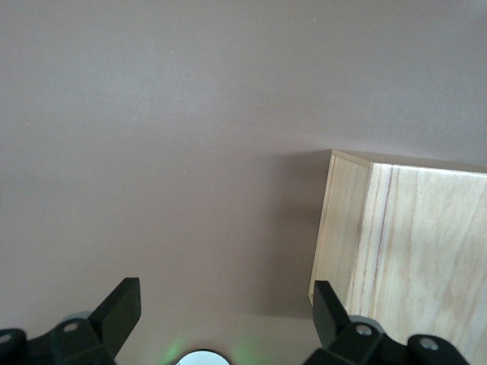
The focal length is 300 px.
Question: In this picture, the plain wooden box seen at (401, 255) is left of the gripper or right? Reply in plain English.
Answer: Relative to the end effector, the plain wooden box seen at (401, 255) falls on the right.

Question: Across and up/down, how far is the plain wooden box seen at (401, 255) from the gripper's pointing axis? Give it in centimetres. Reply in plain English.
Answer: The sideways and vertical offset from the gripper's axis to the plain wooden box seen at (401, 255) is 24.8 centimetres to the right and 6.9 centimetres down.

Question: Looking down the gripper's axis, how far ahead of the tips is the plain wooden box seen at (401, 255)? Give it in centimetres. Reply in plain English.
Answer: Along where the gripper points, the separation between its tips and the plain wooden box seen at (401, 255) is 28.0 centimetres.

